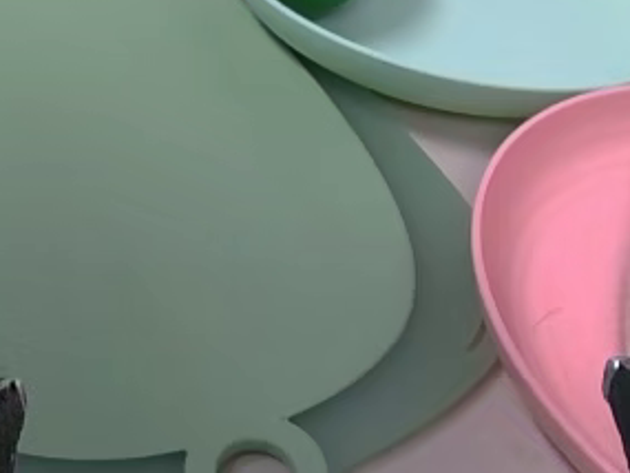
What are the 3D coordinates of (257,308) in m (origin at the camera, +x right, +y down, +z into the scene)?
(-0.016, 0.020, 0.236)

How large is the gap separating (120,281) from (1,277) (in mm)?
33

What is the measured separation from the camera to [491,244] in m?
0.243

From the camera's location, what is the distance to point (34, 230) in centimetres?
25.0

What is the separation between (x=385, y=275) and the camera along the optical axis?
0.250m

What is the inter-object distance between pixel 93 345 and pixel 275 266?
0.057m

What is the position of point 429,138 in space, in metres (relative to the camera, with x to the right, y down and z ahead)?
(0.038, -0.032, 0.306)

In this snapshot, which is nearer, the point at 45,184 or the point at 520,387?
the point at 520,387

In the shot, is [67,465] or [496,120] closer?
[67,465]

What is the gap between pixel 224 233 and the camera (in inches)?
10.14

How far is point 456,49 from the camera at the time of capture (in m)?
0.350

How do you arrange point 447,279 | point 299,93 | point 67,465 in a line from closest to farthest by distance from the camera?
point 67,465
point 447,279
point 299,93

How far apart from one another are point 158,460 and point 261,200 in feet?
0.320

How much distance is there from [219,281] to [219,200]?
34 millimetres

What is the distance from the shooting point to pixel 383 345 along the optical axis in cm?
23.1

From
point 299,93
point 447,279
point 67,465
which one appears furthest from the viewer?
point 299,93

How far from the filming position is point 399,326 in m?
0.237

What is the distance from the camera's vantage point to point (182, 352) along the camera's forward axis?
222 mm

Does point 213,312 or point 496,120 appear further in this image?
point 496,120

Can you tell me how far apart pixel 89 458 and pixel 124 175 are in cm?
10.5

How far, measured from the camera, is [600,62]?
350 millimetres

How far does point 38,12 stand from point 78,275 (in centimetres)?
14.0

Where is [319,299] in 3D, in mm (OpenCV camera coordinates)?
(1, 17, 241)
